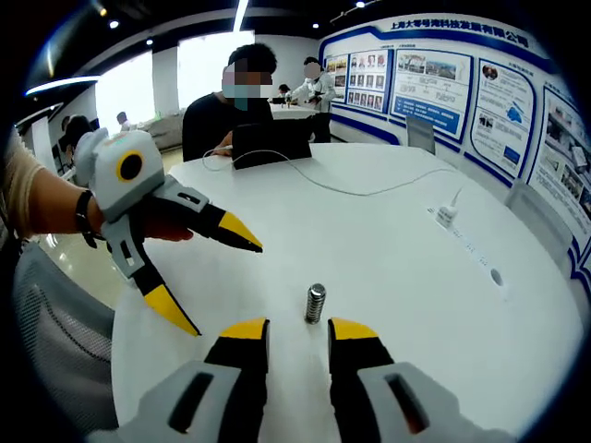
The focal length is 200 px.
[request] For this image, determine the depth of pixel 405,201. Use centimetres. A rough figure will do.
[reply] ~38 cm
[request] What's the z-distance of pixel 193,247 from the camera? Use centimetres. A rough figure will do.
[reply] ~26 cm
[request] the depth at pixel 394,289? Use centimetres. A rough figure will do.
[reply] ~21 cm
[request] How far from pixel 380,259 is pixel 413,361? Use centimetres. A rough figure will do.
[reply] ~15 cm
[request] How far does pixel 405,201 sit from pixel 377,78? Use centimetres. A rough figure will do.
[reply] ~297 cm
[request] whats closer to the camera pixel 374,138 or pixel 413,361
[reply] Pixel 413,361
[request] Is the camera closer to pixel 377,78 than to pixel 380,259?
[reply] No
